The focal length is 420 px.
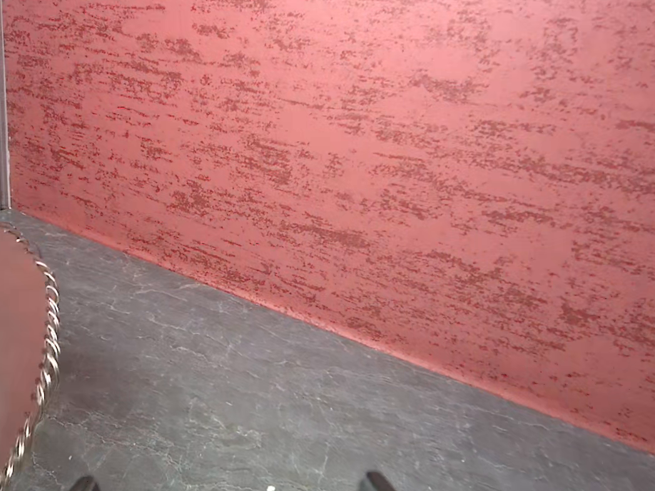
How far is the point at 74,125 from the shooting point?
65.6 centimetres

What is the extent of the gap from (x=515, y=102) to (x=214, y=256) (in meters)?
0.43

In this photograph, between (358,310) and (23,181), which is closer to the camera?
(358,310)

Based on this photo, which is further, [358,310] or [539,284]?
[358,310]

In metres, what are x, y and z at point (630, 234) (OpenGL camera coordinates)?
(0.312, 0.010, -0.548)

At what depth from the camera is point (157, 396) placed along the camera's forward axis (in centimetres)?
39.8

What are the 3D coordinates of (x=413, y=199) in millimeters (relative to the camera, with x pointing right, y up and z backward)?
(99, 54, -576)

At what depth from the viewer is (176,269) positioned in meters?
0.69

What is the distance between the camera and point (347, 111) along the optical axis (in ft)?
1.84

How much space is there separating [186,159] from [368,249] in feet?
0.99

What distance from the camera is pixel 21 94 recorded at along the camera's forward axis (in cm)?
66.5

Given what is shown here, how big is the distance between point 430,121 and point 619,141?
18.1cm

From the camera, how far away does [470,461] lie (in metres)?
0.46

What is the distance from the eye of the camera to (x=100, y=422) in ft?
1.14

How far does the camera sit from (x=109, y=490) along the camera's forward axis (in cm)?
29.4

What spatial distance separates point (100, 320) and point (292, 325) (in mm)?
262

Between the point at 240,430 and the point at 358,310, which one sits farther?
the point at 358,310
